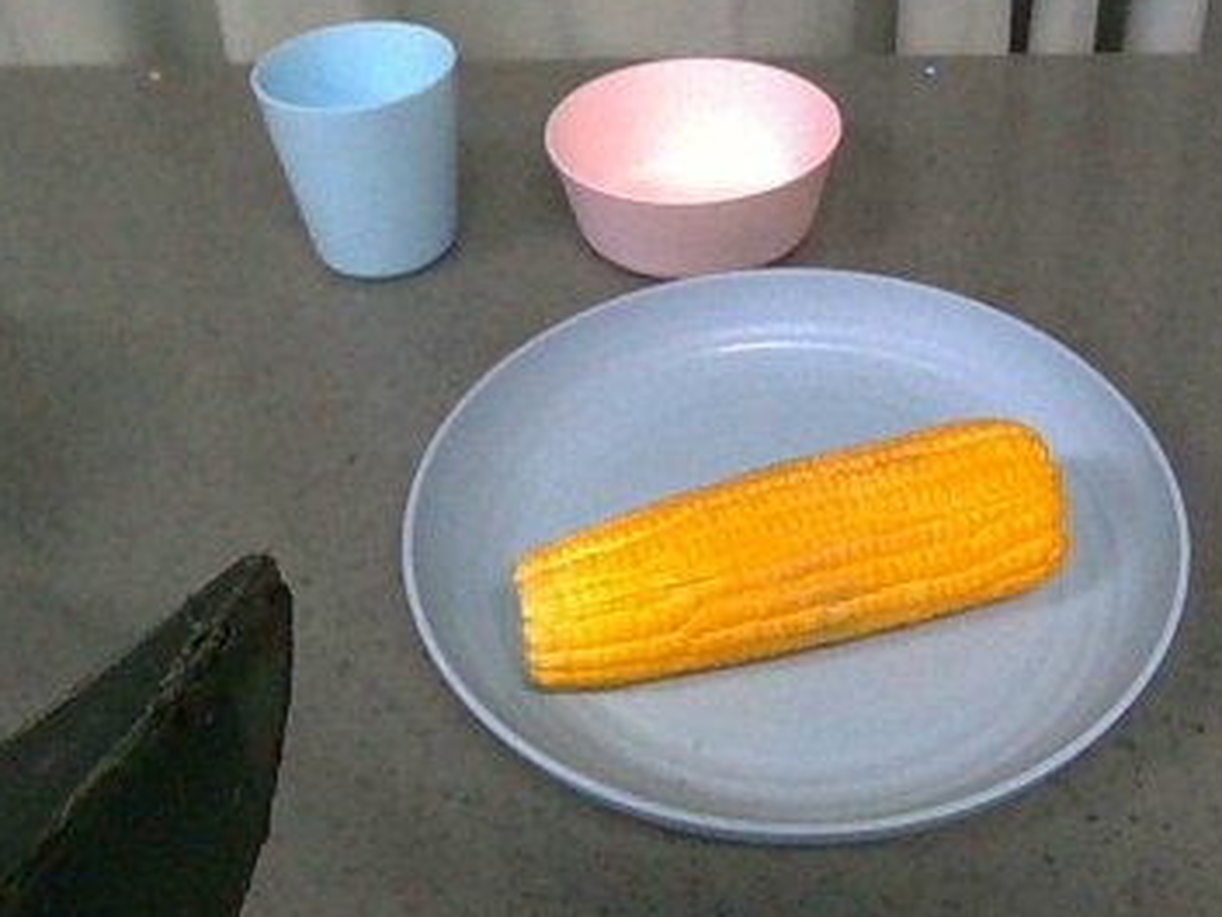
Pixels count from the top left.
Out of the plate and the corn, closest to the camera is the corn.
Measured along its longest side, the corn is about 14.9 cm.
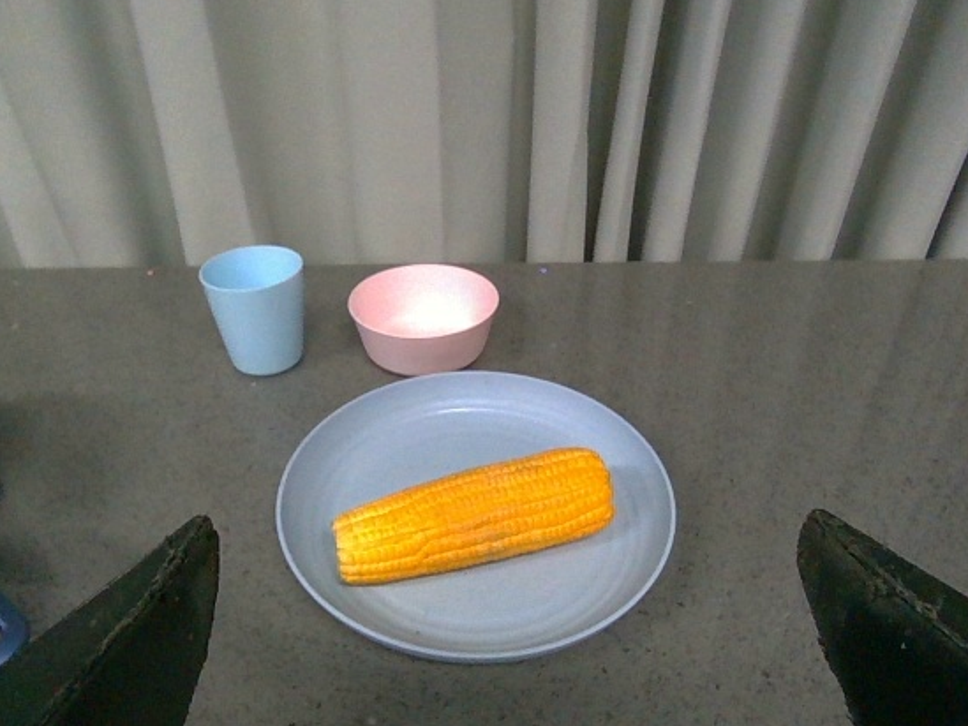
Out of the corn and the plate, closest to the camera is the corn.
